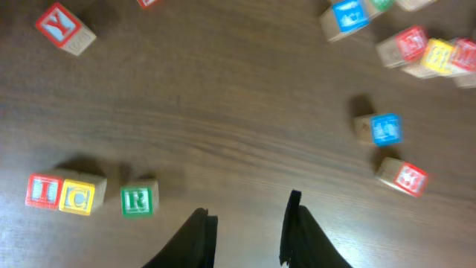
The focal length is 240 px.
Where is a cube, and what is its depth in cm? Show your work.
Pixel: (139, 193)
Opposite edges: (138, 182), (141, 217)
Apparent size = √((141 − 138)² + (217 − 182)²) = 35 px
Actual size ≈ 3.6 cm
Depth = focal length × actual size ÷ apparent size = 240 × 3.6 ÷ 35 = 24.7 cm
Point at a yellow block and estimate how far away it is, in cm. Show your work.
Pixel: (76, 198)
Opposite edges: (61, 194), (93, 200)
Apparent size = √((93 − 61)² + (200 − 194)²) = 33 px
Actual size ≈ 3.0 cm
Depth = focal length × actual size ÷ apparent size = 240 × 3.0 ÷ 33 = 21.8 cm
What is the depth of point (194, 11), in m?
0.26
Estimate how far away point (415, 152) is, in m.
0.30
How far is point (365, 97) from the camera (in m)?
0.29
